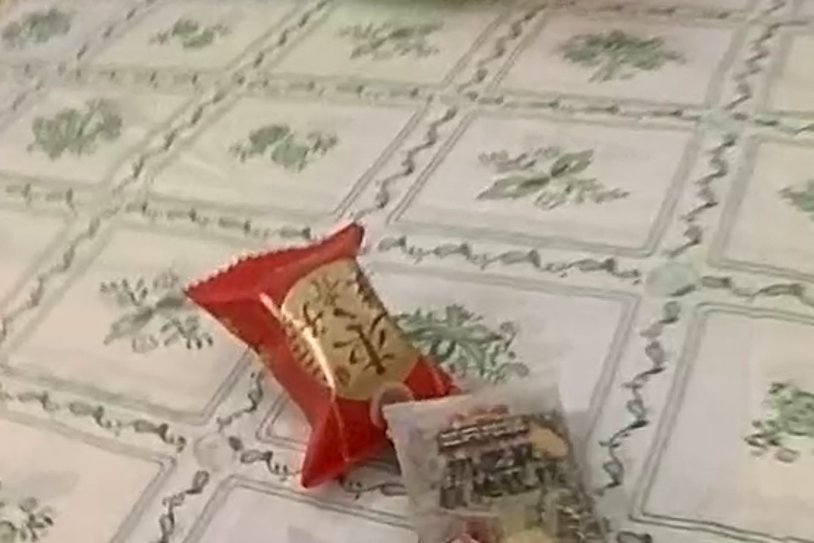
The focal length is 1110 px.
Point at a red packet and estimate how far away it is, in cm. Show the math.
Pixel: (304, 305)
Opposite edges: (269, 251), (383, 448)
Apparent size = sqrt((383 - 269)^2 + (448 - 251)^2) = 228 px
True size ≈ 5.8 cm
Depth = focal length * true size / apparent size = 1110 * 5.8 / 228 = 28.2 cm
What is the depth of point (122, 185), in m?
0.373
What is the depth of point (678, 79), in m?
0.387
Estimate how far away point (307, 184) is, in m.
0.357
